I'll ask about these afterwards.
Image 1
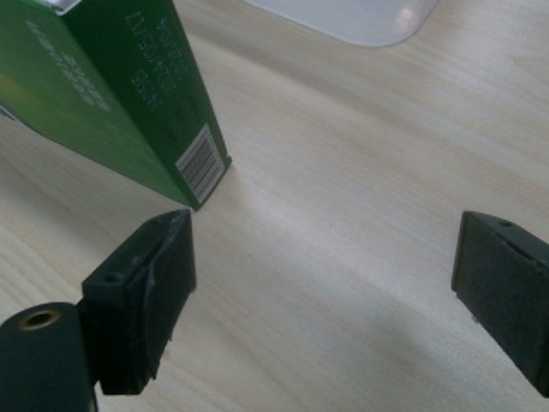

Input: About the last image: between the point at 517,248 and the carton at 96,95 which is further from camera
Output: the carton at 96,95
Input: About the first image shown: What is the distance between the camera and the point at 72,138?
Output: 151mm
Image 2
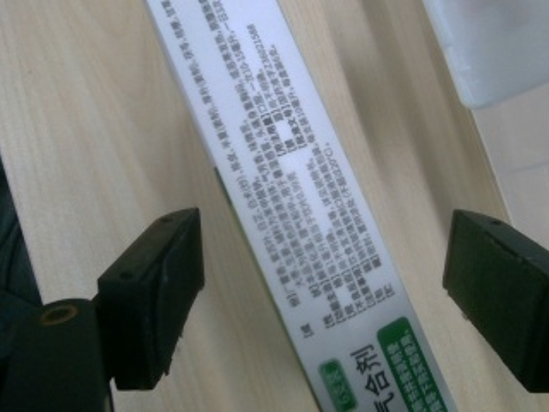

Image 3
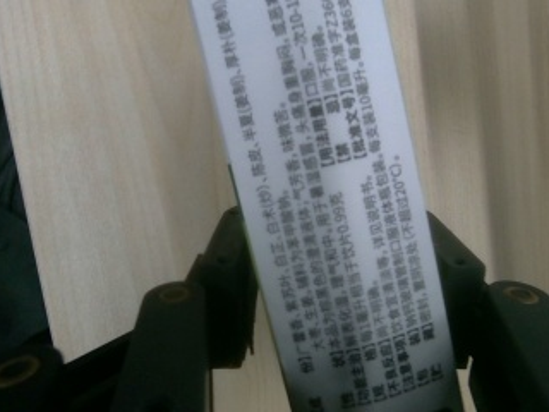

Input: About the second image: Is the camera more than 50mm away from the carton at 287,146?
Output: yes
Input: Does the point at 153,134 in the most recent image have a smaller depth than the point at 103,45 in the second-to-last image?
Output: yes
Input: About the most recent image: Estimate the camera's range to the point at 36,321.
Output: 281mm
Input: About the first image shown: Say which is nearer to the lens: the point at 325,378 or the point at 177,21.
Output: the point at 177,21
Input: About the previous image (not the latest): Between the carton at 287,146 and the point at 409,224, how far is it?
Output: 120mm
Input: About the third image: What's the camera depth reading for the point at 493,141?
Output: 152mm
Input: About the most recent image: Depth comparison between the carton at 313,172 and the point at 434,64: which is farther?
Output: the point at 434,64
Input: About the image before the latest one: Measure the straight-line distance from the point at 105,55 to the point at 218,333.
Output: 137mm
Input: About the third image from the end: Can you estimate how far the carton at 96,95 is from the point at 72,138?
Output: 63mm
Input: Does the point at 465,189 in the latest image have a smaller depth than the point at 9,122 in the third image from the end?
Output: yes
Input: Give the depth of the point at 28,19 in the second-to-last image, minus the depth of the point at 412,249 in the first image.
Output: 30mm
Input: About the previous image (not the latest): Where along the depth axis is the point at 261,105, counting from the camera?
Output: 78mm
